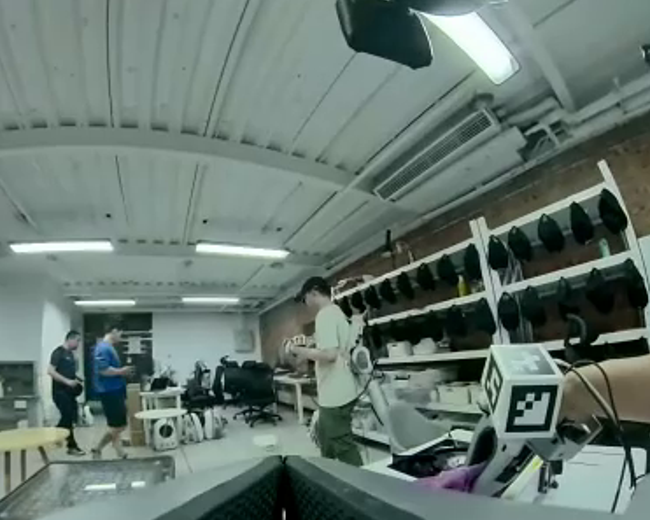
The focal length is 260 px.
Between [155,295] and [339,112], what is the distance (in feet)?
14.798

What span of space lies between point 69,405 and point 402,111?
4925mm

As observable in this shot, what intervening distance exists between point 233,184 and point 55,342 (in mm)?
4546

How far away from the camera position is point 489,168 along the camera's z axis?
2.467m

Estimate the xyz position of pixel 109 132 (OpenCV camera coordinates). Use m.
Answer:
(-1.601, -1.116, 1.671)

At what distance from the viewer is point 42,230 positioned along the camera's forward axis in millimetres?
2374

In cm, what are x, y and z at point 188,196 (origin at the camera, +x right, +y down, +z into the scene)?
(-150.0, -77.3, 280.7)

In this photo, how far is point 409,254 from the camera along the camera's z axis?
288.3cm

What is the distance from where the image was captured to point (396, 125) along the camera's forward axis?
2.382 metres

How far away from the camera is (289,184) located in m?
3.016

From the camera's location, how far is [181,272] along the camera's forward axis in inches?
177.11

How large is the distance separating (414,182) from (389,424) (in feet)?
7.396

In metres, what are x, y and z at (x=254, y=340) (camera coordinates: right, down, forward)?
(-1.445, 1.647, 5.181)

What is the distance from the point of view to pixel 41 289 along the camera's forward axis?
3.111 m

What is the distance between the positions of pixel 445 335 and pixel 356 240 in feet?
7.635

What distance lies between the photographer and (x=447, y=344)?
95.77 inches

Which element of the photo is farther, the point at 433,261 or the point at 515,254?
the point at 433,261

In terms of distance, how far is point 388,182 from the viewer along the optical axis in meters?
2.788

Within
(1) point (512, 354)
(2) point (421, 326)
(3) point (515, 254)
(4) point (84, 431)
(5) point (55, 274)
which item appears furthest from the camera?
(5) point (55, 274)

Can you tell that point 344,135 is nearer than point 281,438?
Yes

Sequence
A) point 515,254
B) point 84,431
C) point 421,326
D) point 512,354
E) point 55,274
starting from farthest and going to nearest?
point 55,274 → point 84,431 → point 421,326 → point 515,254 → point 512,354

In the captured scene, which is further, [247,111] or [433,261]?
[433,261]

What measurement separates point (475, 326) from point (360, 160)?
6.213 ft
